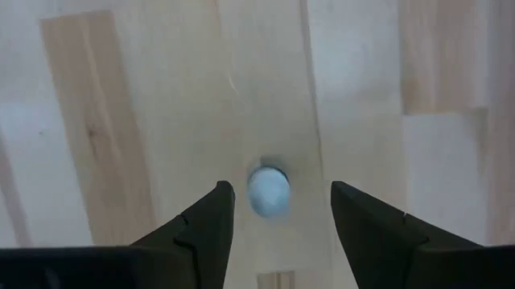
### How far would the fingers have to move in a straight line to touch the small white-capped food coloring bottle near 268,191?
6mm

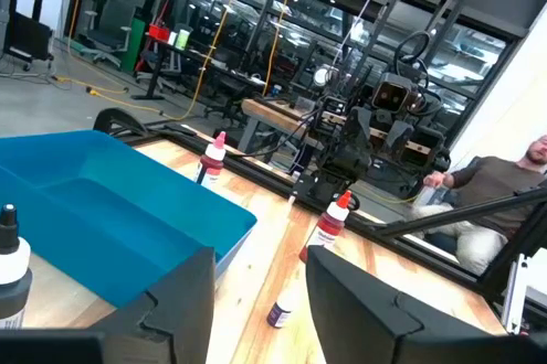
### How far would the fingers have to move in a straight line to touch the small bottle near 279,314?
279mm

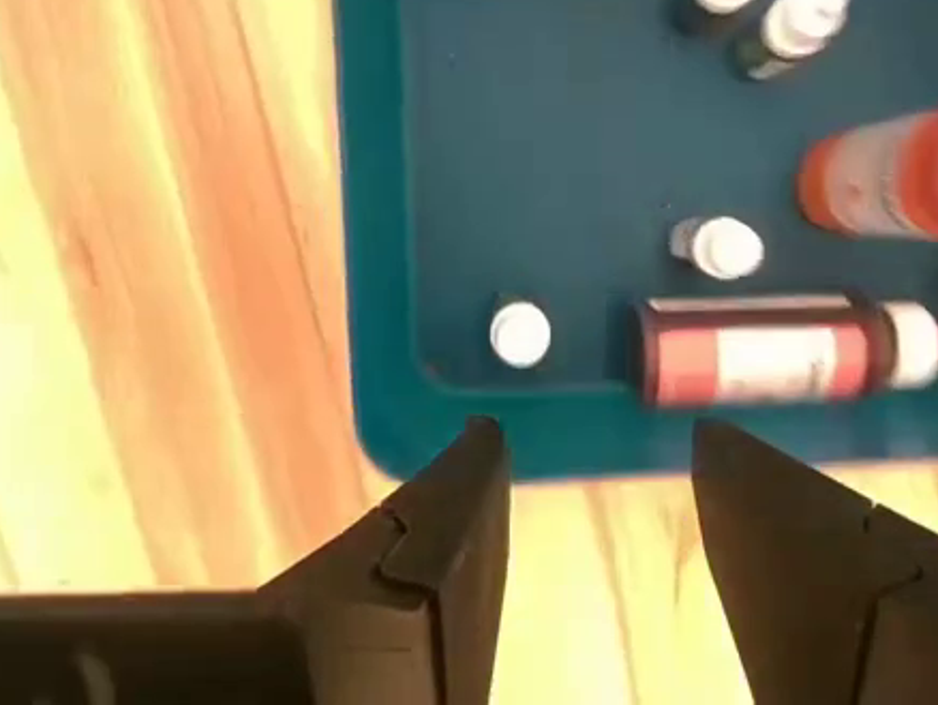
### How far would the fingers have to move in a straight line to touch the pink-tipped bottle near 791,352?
123mm

